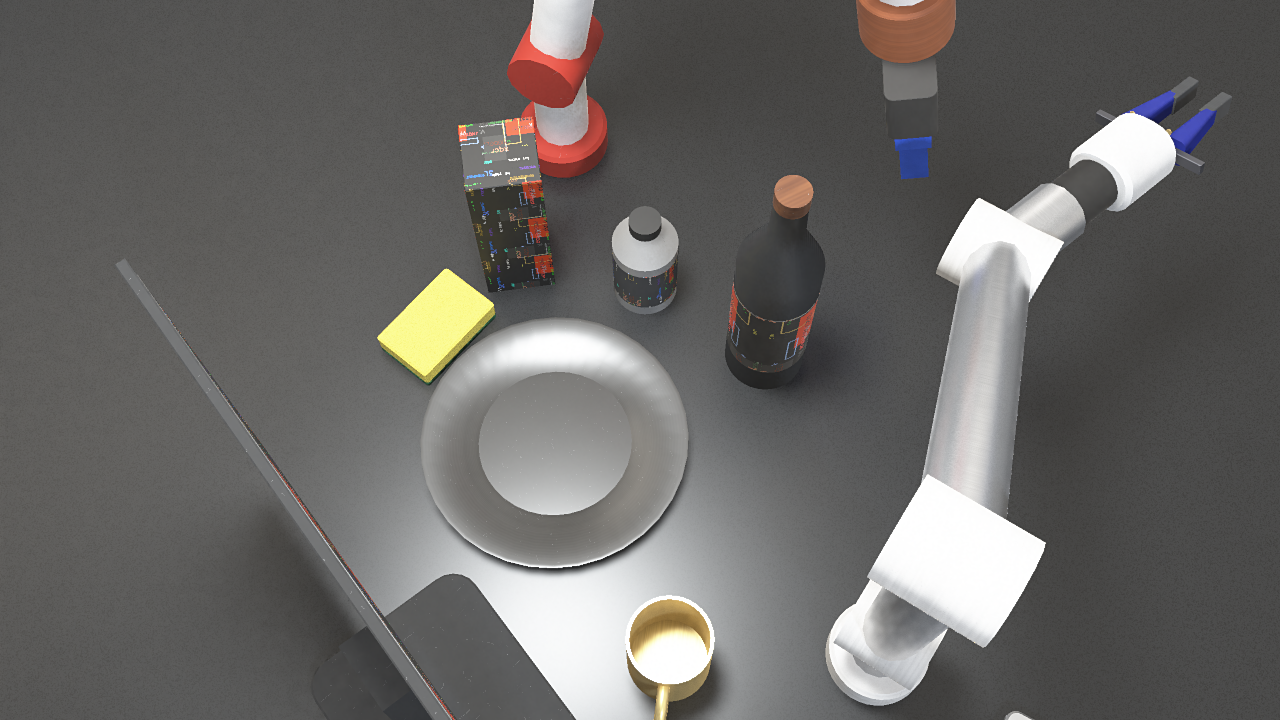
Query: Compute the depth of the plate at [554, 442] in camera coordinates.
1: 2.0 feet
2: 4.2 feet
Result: 2
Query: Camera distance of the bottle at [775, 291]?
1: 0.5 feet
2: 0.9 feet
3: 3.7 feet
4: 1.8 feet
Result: 3
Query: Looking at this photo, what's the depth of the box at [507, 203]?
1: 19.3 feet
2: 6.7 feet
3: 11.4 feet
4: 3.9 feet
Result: 4
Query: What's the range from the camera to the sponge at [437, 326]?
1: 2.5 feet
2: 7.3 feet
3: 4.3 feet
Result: 3
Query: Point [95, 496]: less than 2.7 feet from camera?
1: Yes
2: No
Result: 2
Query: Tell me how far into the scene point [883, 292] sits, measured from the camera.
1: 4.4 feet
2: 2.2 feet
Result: 1
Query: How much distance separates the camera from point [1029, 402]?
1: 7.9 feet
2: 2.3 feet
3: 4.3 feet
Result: 3
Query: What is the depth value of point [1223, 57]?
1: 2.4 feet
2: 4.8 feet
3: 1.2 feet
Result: 2
